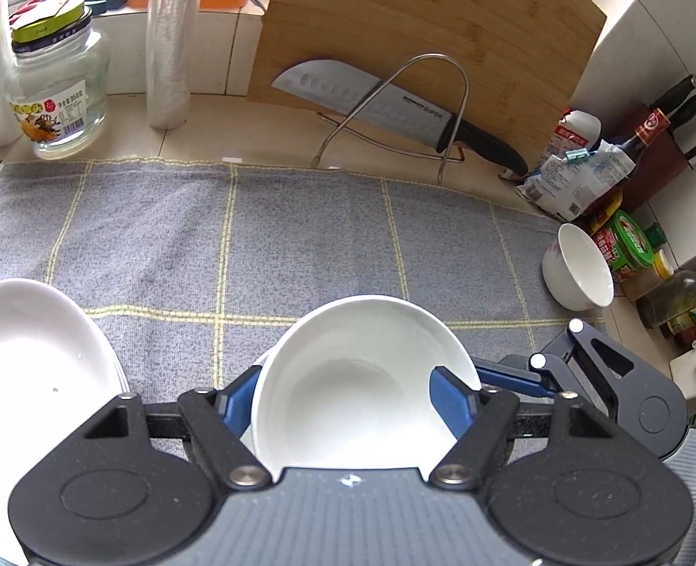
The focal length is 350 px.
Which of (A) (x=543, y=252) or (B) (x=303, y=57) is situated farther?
(A) (x=543, y=252)

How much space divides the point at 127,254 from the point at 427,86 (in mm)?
298

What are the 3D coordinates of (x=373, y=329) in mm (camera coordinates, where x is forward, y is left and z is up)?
(159, -12, -21)

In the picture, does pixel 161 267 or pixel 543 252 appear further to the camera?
pixel 543 252

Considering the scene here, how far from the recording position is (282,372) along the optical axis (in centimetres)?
13.5

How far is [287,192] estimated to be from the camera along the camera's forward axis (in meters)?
0.305

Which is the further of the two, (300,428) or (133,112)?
(133,112)

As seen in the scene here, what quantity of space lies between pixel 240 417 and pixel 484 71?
35.9cm

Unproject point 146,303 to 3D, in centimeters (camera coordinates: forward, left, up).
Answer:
(21.8, 14.2, -1.4)

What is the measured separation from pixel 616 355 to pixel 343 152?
31.4 cm

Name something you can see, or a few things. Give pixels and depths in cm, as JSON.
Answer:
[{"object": "grey checked cloth", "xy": [308, 236], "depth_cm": 29.0}, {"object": "white bowl", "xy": [362, 382], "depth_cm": 15.7}]

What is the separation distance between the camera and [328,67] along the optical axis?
0.258 m

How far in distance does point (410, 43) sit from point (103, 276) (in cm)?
32.0

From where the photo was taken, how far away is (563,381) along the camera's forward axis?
0.434ft

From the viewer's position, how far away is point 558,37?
0.853 ft

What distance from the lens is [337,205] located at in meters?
0.318

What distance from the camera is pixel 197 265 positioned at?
248mm

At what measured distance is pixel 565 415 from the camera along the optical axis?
77 mm
